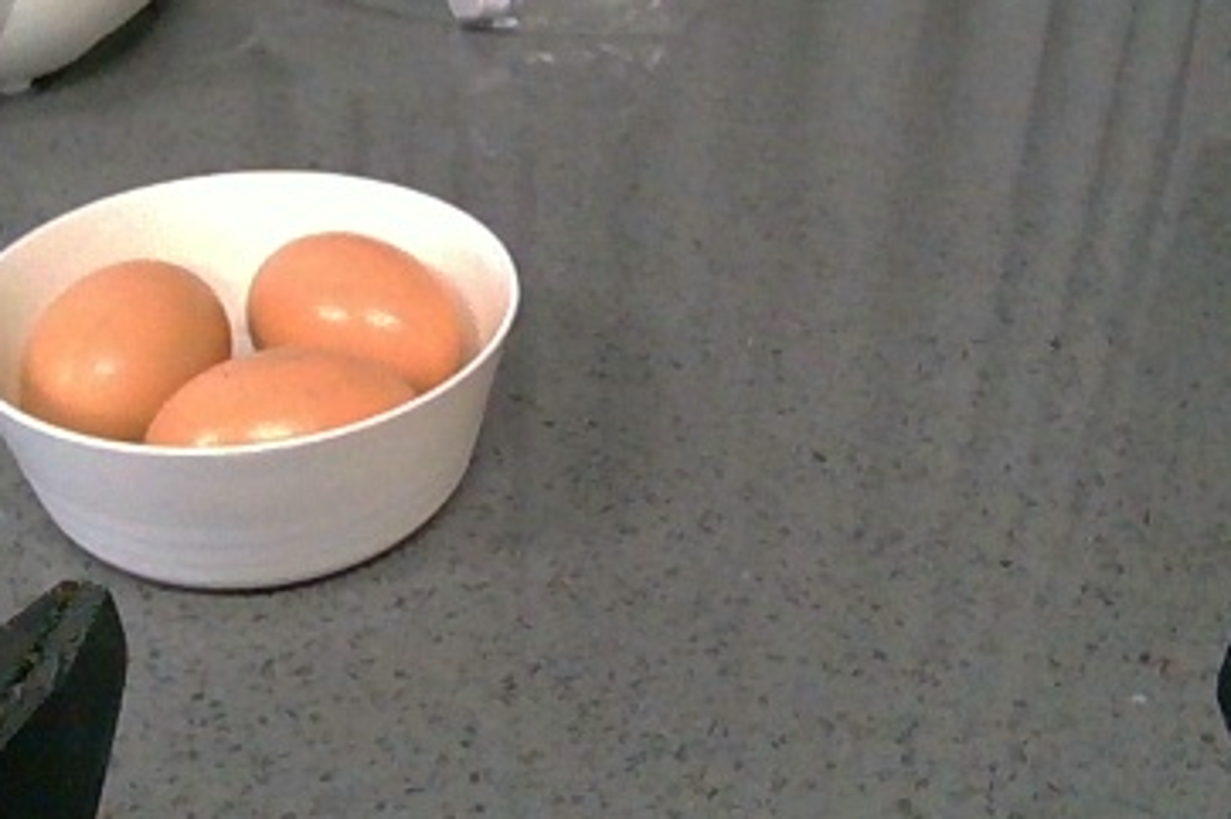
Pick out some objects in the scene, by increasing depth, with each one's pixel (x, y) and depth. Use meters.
brown egg: [290, 392]; 0.267 m
brown egg: [110, 351]; 0.286 m
brown egg: [345, 290]; 0.306 m

